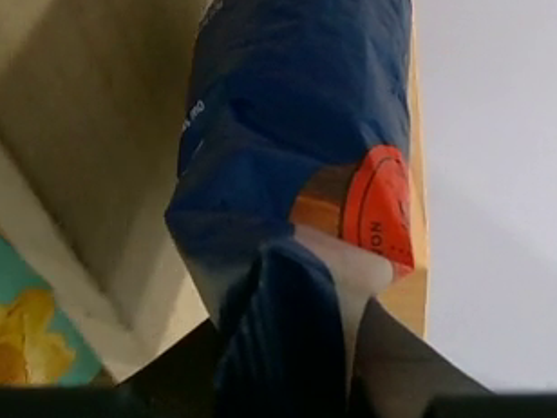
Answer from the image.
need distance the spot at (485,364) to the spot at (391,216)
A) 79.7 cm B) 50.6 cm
A
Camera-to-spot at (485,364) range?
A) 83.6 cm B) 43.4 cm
A
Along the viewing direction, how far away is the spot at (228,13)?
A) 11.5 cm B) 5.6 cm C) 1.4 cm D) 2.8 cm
A
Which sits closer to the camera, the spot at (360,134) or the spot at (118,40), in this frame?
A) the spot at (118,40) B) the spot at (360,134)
B
